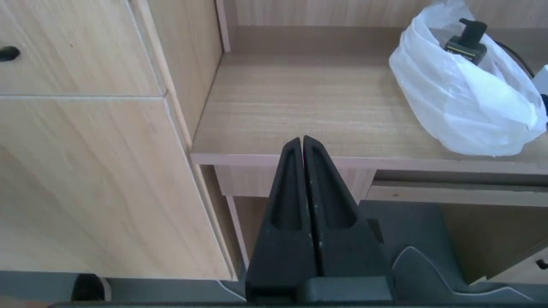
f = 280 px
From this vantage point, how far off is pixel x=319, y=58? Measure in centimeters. 61.4
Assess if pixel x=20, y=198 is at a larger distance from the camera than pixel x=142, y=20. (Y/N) Y.
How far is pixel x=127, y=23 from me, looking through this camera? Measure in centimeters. 28.7
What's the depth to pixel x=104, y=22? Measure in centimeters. 28.6
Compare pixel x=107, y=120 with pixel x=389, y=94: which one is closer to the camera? pixel x=107, y=120
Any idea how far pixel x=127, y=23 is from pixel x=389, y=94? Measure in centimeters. 45.6
